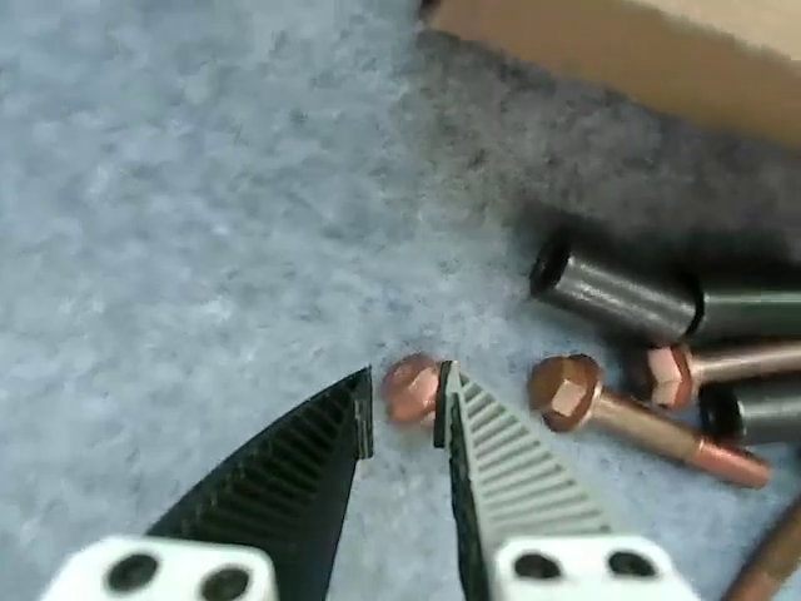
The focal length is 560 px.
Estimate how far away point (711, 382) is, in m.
0.136
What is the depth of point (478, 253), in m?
0.131
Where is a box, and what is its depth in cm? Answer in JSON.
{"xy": [716, 63], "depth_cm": 8.0}
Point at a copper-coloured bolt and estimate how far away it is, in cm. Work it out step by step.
Pixel: (409, 385)
Edges: (411, 354), (411, 422)
Size in pixels = 422 - 354 = 68 px
Real size ≈ 1.6 cm
Depth = focal length · real size / size in pixels = 560 · 1.6 / 68 = 13.2 cm
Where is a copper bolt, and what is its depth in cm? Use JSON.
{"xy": [680, 369], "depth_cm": 12.6}
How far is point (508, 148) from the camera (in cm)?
12.4
